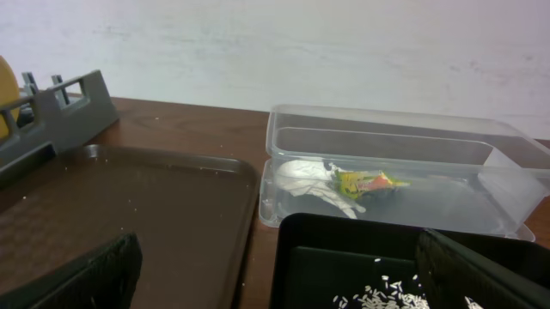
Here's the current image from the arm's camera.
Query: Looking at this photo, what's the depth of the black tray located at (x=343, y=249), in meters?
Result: 0.300
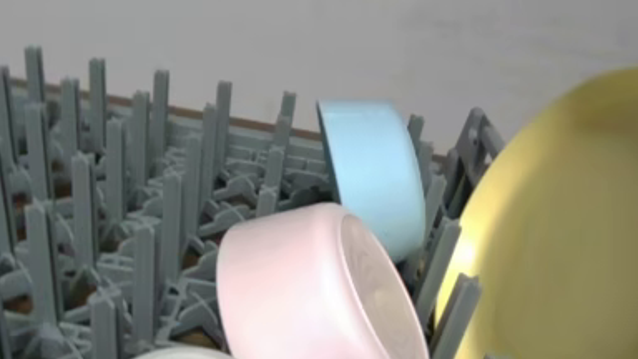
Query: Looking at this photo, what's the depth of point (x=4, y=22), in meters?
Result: 0.572
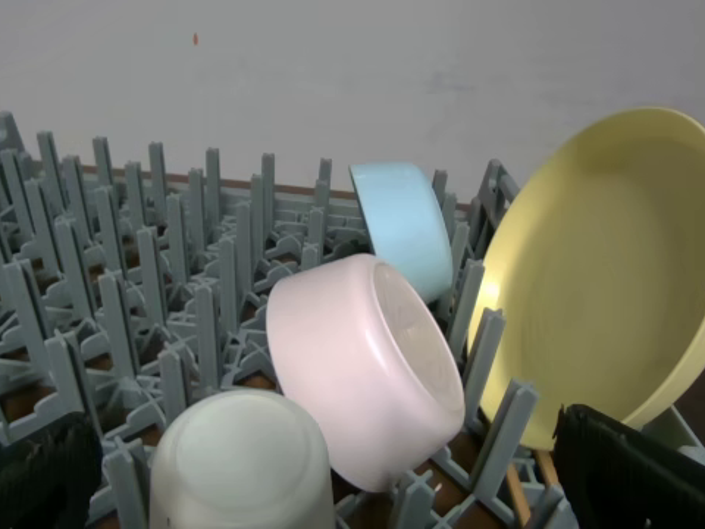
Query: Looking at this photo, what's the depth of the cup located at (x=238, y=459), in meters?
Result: 0.150
